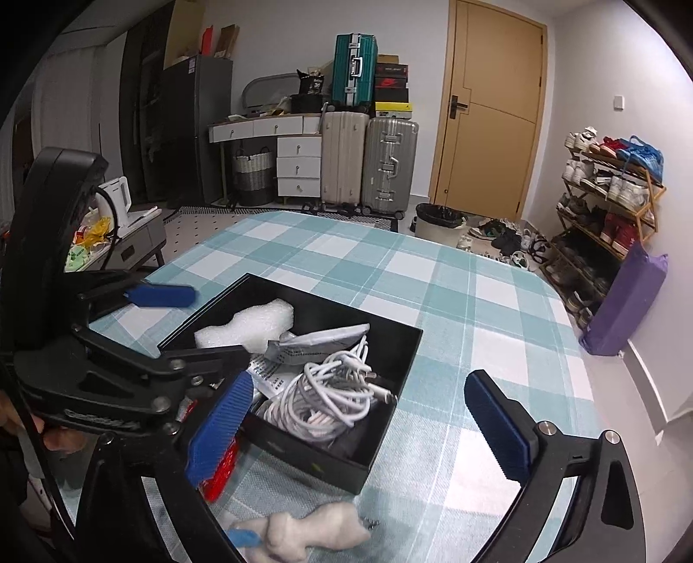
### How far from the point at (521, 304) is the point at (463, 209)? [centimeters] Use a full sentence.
As the crow flies, the point at (463, 209) to the point at (521, 304) is 224.1 cm.

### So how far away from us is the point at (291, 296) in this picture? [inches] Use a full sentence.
The estimated depth of the point at (291, 296) from the camera is 9.6 in.

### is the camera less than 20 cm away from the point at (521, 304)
no

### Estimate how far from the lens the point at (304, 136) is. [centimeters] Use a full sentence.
The point at (304, 136) appears at a camera distance of 162.6 cm.

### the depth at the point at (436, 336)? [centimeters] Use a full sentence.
From the lens, the point at (436, 336) is about 31.7 cm away.

